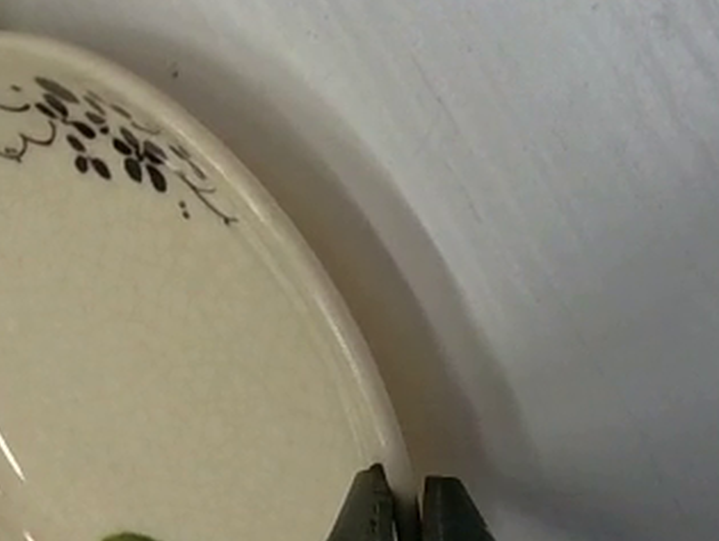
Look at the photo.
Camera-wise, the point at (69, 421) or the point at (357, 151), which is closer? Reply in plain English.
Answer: Of the point at (357, 151) and the point at (69, 421), the one nearer the lens is the point at (357, 151).
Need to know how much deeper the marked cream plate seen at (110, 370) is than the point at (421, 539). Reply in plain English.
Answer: Subtracting the depth of the point at (421, 539) from that of the marked cream plate seen at (110, 370) gives 79mm.
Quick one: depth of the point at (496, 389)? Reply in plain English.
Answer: From the lens, the point at (496, 389) is about 140mm away.
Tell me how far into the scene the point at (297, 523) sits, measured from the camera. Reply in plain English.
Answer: The photo places the point at (297, 523) at a depth of 171mm.
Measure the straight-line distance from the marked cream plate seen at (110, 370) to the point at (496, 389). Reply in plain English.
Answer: The real-world distance between the marked cream plate seen at (110, 370) and the point at (496, 389) is approximately 87mm.
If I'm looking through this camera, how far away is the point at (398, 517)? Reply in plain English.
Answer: From the look of it, the point at (398, 517) is 117mm from the camera.
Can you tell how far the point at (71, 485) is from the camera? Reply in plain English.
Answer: The distance from the camera to the point at (71, 485) is 212mm.
